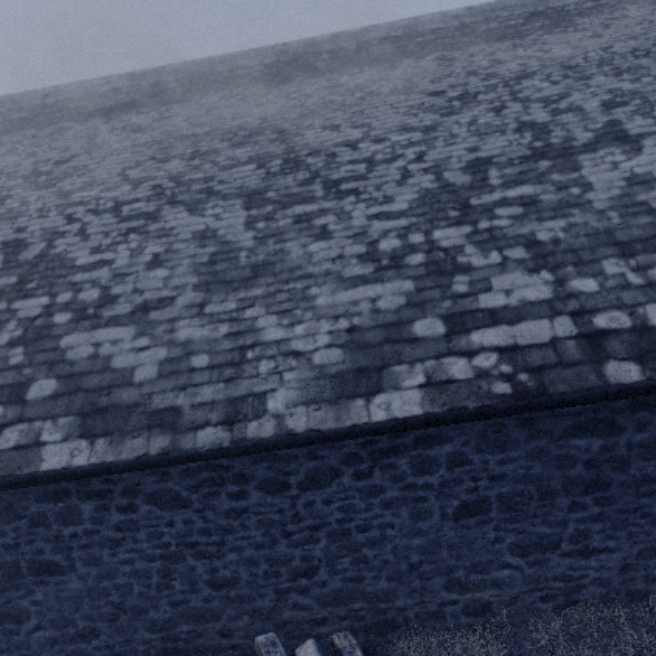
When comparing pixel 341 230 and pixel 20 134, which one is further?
pixel 20 134

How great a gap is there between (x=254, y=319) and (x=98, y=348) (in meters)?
1.91

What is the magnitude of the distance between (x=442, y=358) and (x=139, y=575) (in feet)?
13.4

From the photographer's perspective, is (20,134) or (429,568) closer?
(429,568)

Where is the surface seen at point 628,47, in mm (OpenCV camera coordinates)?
(5205, -4803, 8810)

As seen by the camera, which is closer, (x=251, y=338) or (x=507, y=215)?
(x=251, y=338)

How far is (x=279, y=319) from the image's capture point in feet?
19.5

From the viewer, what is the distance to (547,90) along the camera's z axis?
8326 mm

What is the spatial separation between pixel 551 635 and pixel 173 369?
16.4 feet

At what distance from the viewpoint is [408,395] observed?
16.3 feet

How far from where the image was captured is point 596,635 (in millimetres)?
4699

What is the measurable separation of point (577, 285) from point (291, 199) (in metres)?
4.15

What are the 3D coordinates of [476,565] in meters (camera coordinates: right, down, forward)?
(1.61, 2.58, 5.16)

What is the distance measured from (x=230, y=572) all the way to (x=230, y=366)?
2276mm

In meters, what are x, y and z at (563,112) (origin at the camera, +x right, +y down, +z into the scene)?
(3.64, -3.28, 7.82)

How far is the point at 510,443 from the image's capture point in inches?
196

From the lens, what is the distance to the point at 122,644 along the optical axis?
18.0 feet

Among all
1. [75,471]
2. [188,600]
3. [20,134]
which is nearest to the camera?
[75,471]

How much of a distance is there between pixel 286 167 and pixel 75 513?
18.9 feet

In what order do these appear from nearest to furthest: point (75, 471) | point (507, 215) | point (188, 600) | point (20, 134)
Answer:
1. point (75, 471)
2. point (188, 600)
3. point (507, 215)
4. point (20, 134)

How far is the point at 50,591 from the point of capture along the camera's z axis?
17.9ft

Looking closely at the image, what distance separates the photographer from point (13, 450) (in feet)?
17.4

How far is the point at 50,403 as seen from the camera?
5.65 metres
